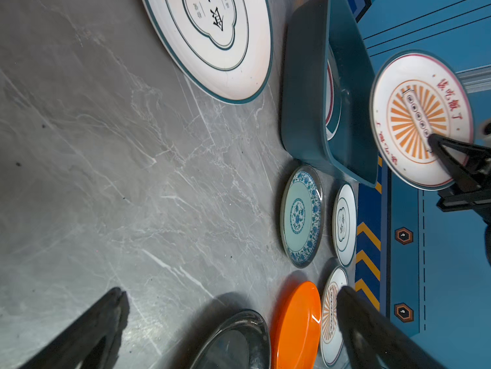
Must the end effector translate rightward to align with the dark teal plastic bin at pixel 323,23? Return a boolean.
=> True
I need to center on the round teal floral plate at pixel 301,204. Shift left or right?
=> Right.
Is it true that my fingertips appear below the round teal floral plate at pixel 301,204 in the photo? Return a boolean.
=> True.
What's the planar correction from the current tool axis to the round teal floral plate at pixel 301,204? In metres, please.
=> 0.124 m right / 0.124 m down.
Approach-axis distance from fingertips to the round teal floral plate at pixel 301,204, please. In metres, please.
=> 0.252 m.
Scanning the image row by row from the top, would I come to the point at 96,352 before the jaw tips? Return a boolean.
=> False.
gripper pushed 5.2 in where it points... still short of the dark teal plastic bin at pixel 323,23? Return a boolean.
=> True
